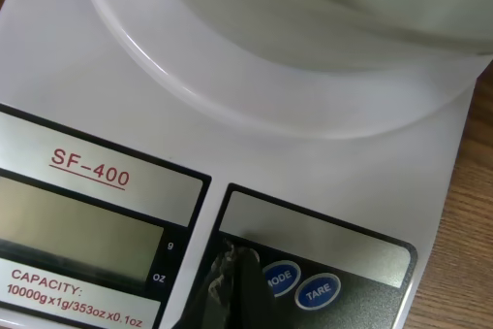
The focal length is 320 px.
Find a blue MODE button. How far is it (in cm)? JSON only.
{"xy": [278, 275], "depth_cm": 10.0}
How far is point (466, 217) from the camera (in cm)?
13.3
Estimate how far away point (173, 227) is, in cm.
9.6
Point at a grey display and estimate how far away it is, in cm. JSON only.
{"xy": [68, 222], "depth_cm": 9.2}
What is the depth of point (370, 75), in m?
0.089
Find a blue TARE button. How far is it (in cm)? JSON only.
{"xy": [317, 292], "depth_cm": 10.2}
